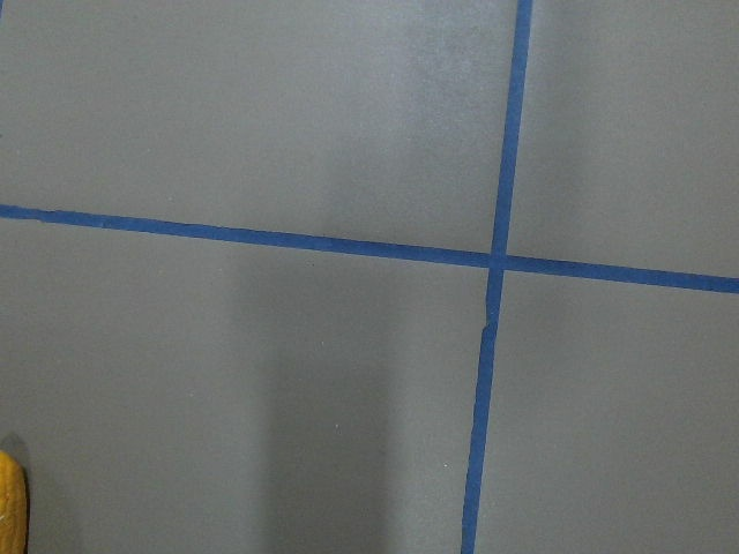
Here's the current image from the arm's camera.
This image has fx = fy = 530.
Query: Now find how far the spot at pixel (559, 37) is from the spot at pixel (534, 468). Give it in mm.
Result: 292
Query: So is the spot at pixel (284, 82) further from the camera than 900 mm, would you say? Yes or no?
Result: No
Query: please estimate depth for the spot at pixel (211, 524)
Give it in mm.
Result: 377
